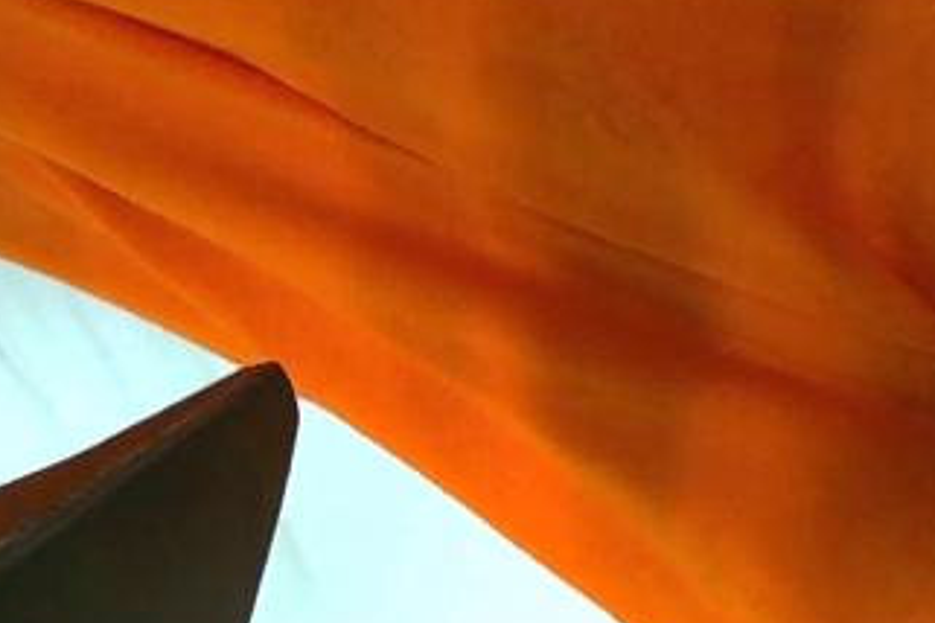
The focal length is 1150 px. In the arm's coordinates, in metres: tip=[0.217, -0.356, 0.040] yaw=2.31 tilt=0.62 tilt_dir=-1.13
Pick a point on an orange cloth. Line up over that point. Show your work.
Orange cloth: pixel (645, 211)
Spot straight below the gripper: (713, 290)
Offset right in the image ≈ -0.011 m
Offset up in the image ≈ 0.012 m
Image right, in the arm's axes = (cos(yaw), sin(yaw)) = (cos(2.31), sin(2.31)) = (-0.674, 0.739)
Image up, in the arm's axes = (-sin(yaw), cos(yaw)) = (-0.739, -0.674)
Move = offset right · image right + offset up · image up = -0.011 · (-0.674, 0.739) + 0.012 · (-0.739, -0.674) = (-0.001, -0.016) m
Target = tip + move = (0.217, -0.356) + (-0.001, -0.016) = (0.216, -0.372) m
Distance to move = √((-0.001)² + (-0.016)²) = 0.016 m
Lined up before the move (within 0.02 m)? 0.016 < 0.02, so yes
